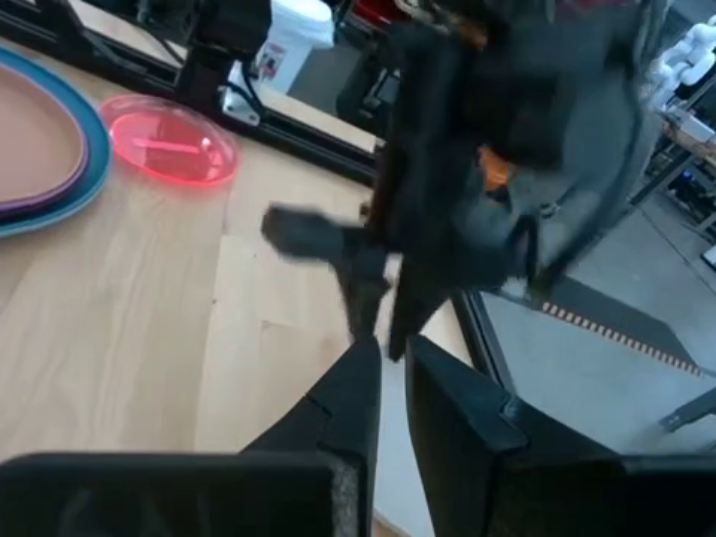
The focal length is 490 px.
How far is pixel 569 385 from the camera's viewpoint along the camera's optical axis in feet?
7.349

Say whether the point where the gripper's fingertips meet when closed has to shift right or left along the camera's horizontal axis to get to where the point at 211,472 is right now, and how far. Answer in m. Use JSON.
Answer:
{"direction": "left", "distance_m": 0.017}

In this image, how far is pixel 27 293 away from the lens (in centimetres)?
33.6

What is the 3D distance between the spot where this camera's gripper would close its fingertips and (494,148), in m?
0.171

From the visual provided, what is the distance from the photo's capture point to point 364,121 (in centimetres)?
282.2

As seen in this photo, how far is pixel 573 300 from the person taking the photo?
287.5 cm

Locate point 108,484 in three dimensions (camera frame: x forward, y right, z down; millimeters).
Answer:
(34, -18, 16)

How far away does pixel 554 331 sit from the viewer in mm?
2521

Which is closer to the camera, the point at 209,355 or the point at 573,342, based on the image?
the point at 209,355

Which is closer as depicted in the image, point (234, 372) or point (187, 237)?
point (234, 372)

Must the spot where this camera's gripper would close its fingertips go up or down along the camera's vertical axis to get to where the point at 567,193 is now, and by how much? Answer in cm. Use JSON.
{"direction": "up", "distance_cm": 5.7}

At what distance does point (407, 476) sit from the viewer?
1.298ft

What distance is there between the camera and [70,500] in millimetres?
34

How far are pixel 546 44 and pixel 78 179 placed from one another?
0.366 metres

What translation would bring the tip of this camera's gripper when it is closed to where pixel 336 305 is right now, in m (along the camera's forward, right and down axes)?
(0.389, -0.030, 0.019)

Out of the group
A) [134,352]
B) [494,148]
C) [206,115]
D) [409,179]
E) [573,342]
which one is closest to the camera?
[494,148]

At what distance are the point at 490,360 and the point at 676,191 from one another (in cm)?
584.8

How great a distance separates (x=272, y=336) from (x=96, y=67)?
395 millimetres

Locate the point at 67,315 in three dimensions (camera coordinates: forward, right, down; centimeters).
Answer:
(34.0, -21.1, 3.4)

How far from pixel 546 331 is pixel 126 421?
244.5 cm

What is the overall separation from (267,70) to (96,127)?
201.1 centimetres

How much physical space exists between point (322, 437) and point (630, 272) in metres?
4.217

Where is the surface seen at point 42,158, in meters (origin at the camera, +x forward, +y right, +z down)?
(0.400, -0.270, -0.094)

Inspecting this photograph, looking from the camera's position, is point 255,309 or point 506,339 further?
point 506,339

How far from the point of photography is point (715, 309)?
4147 millimetres

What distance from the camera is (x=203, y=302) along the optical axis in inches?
16.21

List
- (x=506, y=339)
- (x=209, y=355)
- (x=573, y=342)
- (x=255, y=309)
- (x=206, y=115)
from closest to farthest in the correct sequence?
(x=209, y=355) → (x=255, y=309) → (x=206, y=115) → (x=506, y=339) → (x=573, y=342)
